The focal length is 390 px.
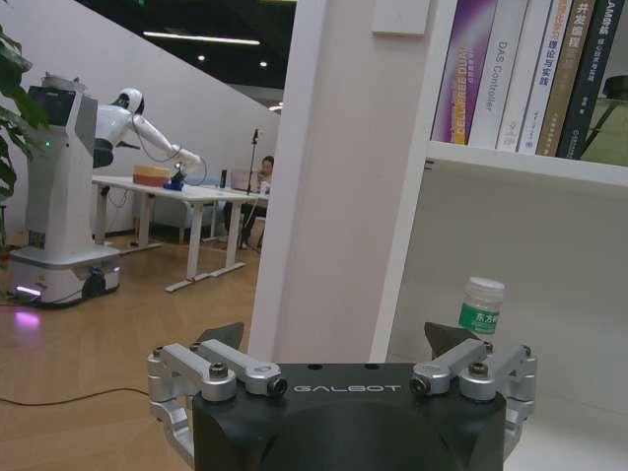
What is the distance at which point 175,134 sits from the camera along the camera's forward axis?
486.2cm

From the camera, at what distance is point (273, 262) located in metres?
0.72

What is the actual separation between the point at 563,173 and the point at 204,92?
553.7 cm

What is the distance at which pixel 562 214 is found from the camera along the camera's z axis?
0.59m

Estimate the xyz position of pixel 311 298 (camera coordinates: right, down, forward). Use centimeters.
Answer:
(-0.6, 11.7, 72.5)

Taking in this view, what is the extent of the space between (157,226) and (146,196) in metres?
0.84

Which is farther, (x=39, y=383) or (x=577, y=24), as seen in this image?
(x=39, y=383)

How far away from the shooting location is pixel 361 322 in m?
0.70

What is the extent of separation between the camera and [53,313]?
2242 millimetres

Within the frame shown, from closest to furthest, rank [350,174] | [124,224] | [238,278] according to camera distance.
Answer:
[350,174], [238,278], [124,224]

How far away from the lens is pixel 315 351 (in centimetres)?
73.7

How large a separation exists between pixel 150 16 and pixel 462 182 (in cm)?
713.4

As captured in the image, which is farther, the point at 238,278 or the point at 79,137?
the point at 238,278

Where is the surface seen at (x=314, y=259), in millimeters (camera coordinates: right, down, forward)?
(0, 44, 715)

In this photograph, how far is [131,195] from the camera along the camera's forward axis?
13.952 ft

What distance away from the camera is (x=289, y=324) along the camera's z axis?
0.74m

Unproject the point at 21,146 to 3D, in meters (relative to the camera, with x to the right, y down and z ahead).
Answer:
(-1.518, -0.463, 2.000)

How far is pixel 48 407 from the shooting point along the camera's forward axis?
148.2 cm

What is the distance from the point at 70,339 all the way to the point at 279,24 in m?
5.53

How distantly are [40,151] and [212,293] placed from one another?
1491 millimetres

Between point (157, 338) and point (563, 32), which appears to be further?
point (157, 338)

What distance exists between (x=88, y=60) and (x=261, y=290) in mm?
3920

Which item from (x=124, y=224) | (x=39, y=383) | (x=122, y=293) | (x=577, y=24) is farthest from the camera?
(x=124, y=224)
